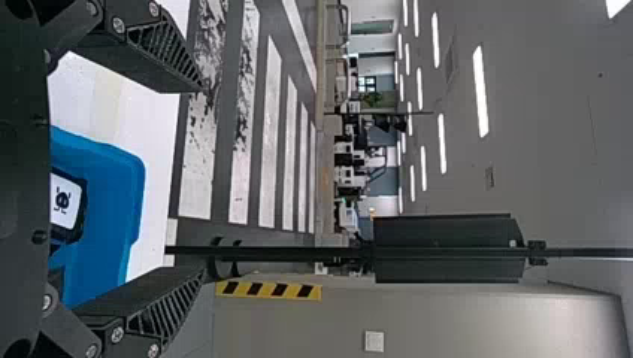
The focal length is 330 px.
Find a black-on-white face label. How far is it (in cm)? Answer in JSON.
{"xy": [64, 190], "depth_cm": 39.0}
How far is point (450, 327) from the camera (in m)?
2.12
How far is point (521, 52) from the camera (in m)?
3.27
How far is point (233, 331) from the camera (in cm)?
232.1
